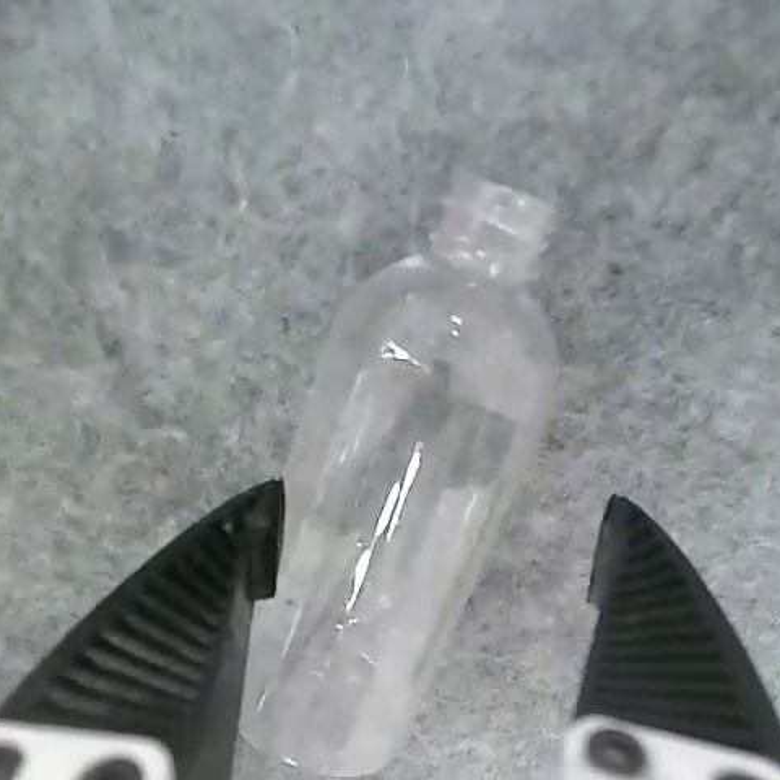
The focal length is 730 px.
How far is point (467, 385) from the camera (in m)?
0.153
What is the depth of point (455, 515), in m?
0.156
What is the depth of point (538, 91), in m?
0.143
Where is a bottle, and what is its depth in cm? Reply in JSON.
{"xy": [429, 402], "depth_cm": 14.8}
